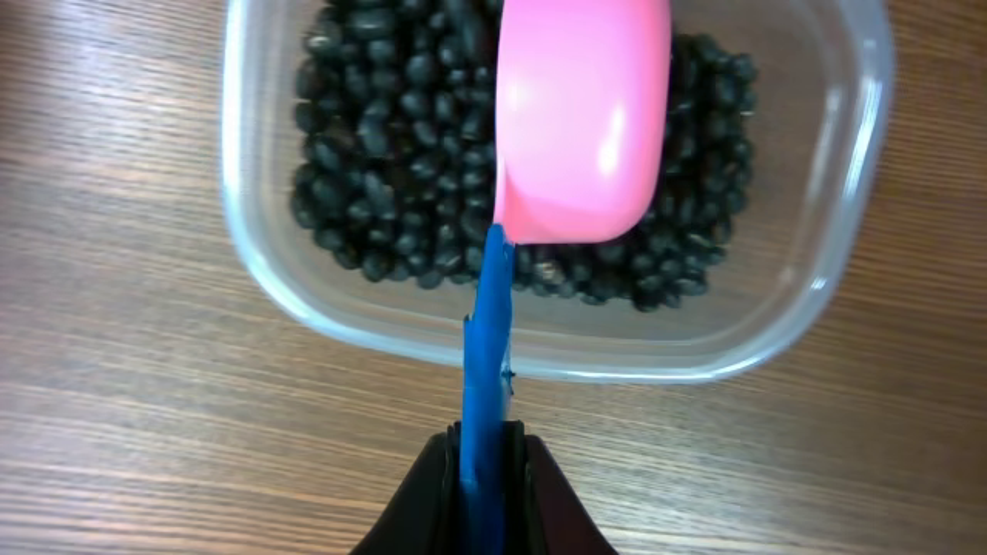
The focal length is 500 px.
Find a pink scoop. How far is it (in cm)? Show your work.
Position in the image: (583, 47)
Edge pixels: (496, 120), (663, 122)
Size in pixels = √((663 − 496)² + (122 − 120)²) = 167 px
True size ≈ 3.6 cm
Distance = focal length × true size ÷ size in pixels = 500 × 3.6 ÷ 167 = 10.8 cm
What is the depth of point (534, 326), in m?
0.20
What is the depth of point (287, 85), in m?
0.12
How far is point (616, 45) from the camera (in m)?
0.10
